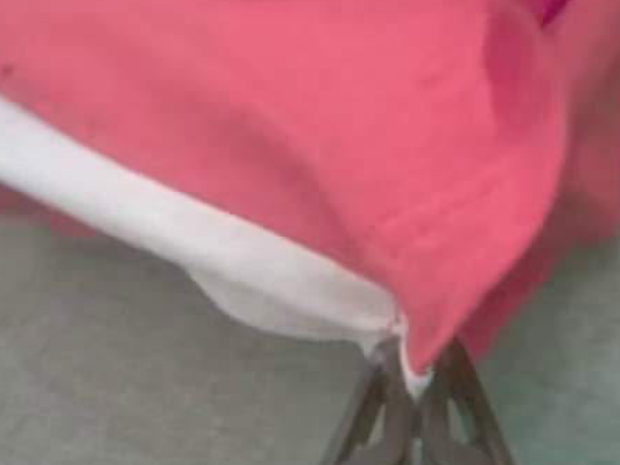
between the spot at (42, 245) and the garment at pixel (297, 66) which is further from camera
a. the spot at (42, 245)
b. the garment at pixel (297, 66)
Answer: a.
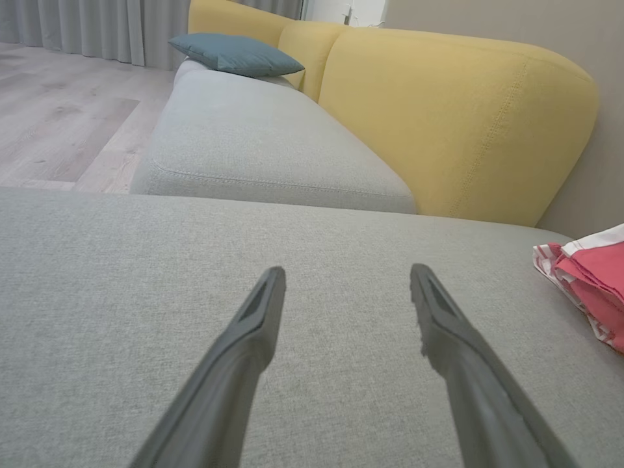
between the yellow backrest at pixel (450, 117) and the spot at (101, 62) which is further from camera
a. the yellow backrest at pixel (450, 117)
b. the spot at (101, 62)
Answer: b.
